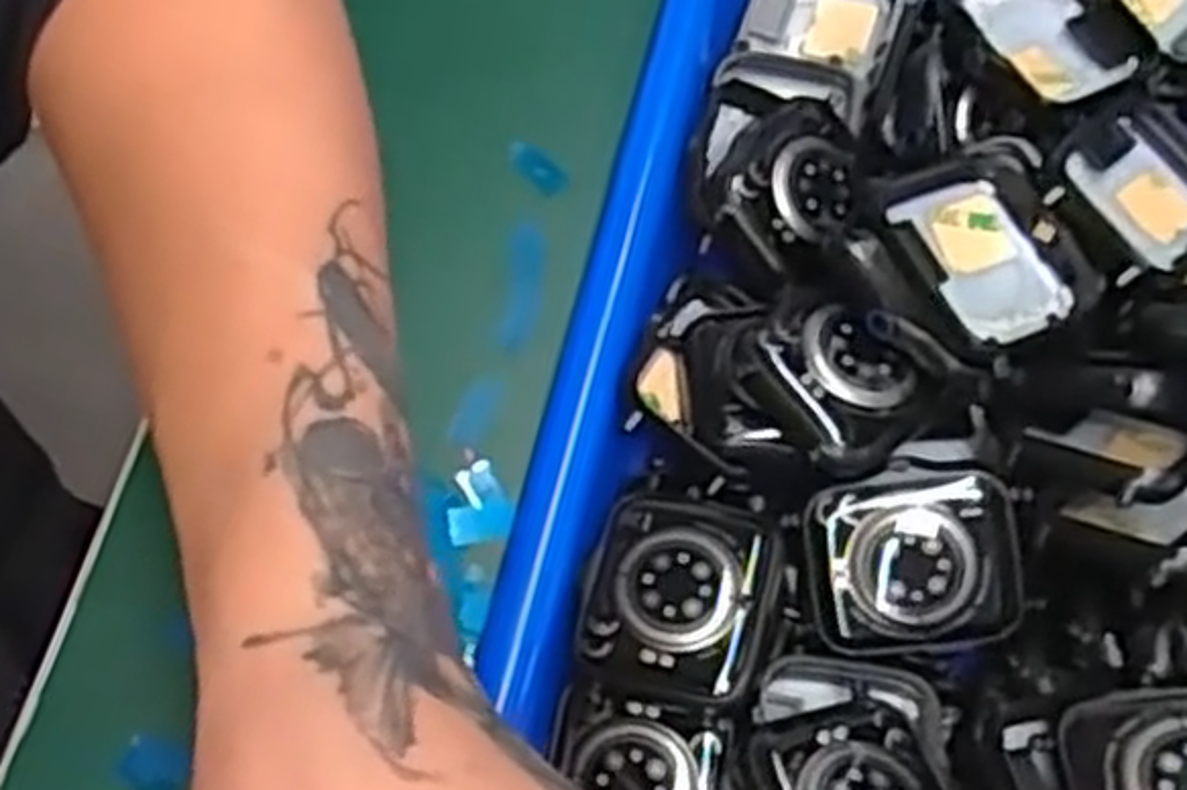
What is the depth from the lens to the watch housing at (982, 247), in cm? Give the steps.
Edges: (934, 166), (1057, 342)
True size parallel to the image plane ≈ 4.5 cm
Size in the image = √((1057 - 934)² + (342 - 166)²) = 215 px
Focal length ≈ 1400 px
Depth = focal length · true size / size in the image = 1400 · 4.5 / 215 = 29.3 cm
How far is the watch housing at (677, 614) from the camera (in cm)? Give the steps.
Edges: (680, 500), (680, 706)
True size parallel to the image plane ≈ 4.1 cm
Size in the image = 706 - 500 = 206 px
Depth = focal length · true size / size in the image = 1400 · 4.1 / 206 = 27.9 cm
